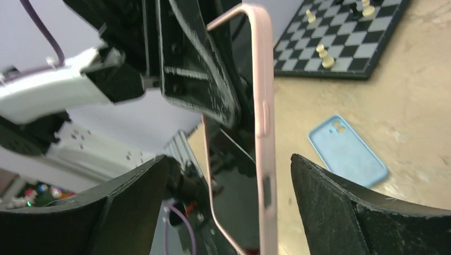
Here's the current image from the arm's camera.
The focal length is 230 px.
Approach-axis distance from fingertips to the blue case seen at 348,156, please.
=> 15.8 centimeters
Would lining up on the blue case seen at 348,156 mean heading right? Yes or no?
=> yes
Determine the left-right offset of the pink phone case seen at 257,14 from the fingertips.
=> 1.5 centimeters right
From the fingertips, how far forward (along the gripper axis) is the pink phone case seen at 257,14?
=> 3.0 centimeters
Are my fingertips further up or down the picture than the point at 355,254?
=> up
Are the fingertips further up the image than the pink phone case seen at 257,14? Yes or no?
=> no
